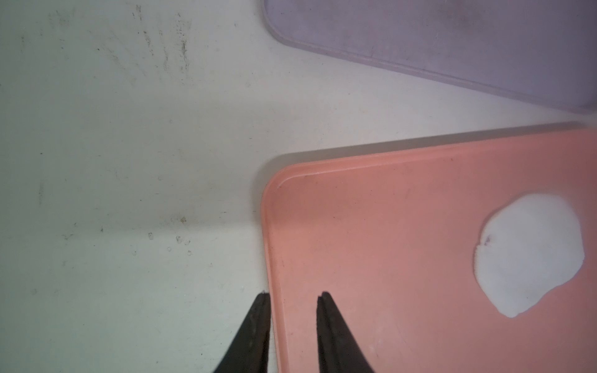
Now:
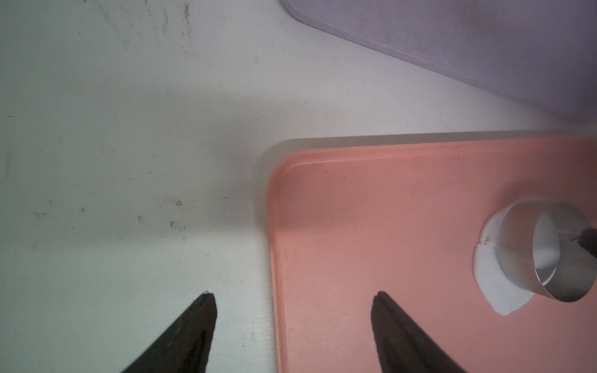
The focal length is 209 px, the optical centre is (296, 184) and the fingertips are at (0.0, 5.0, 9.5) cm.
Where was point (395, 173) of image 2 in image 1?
[387, 180]
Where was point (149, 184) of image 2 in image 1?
[157, 204]
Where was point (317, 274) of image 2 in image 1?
[313, 280]
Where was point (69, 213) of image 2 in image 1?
[90, 233]
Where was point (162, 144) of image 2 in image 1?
[166, 167]
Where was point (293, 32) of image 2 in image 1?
[281, 55]
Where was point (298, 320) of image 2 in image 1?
[297, 325]
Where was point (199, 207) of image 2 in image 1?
[201, 222]
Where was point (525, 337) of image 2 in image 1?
[535, 340]
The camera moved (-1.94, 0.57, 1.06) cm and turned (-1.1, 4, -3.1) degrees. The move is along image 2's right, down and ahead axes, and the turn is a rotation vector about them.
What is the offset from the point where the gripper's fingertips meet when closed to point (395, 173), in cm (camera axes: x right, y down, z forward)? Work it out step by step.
Same point in image 1: (387, 180)
Lens distortion: small
Without the rotation = (387, 180) rotated by (1.1, -4, 3.1) degrees = (370, 181)
Parallax in x = 370 - 395 = -25 px
Pixels from centre = 370 - 296 = 74 px
Depth = (focal length × move right - pixels from centre × move ahead) / parallax = (209 × (-1.94) - 74 × 1.06) / (-25) = (-405.46 - 78.44) / (-25) = -483.9 / (-25) = 19.4 cm
Right of the camera = (x - centre x) × depth / focal length = (395 - 296) × 19.4 / 209 = 9.2 cm
Down from the camera = (y - centre y) × depth / focal length = (173 - 184) × 19.4 / 209 = -1.0 cm
From the fingertips = (right, down, depth) - fingertips = (9.2, -1.0, 19.4) - (0.0, 5.0, 9.5) = (9.2, -6.0, 9.9) cm
Between the fingers? no
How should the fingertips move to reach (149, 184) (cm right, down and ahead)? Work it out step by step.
Same point in image 1: (157, 204)
Lens distortion: small
Without the rotation = (157, 204) rotated by (1.1, -4, 3.1) degrees = (134, 193)
Parallax in x = 134 - 149 = -15 px
Pixels from centre = 134 - 296 = -162 px
Depth = (focal length × move right - pixels from centre × move ahead) / parallax = (209 × (-1.94) - (-162) × 1.06) / (-15) = (-405.46 - (-171.72)) / (-15) = -233.74 / (-15) = 15.6 cm
Right of the camera = (x - centre x) × depth / focal length = (149 - 296) × 15.6 / 209 = -11.0 cm
Down from the camera = (y - centre y) × depth / focal length = (184 - 184) × 15.6 / 209 = 0.0 cm
From the fingertips = (right, down, depth) - fingertips = (-11.0, 0.0, 15.6) - (0.0, 5.0, 9.5) = (-11.0, -5.0, 6.1) cm
Between the fingers? no
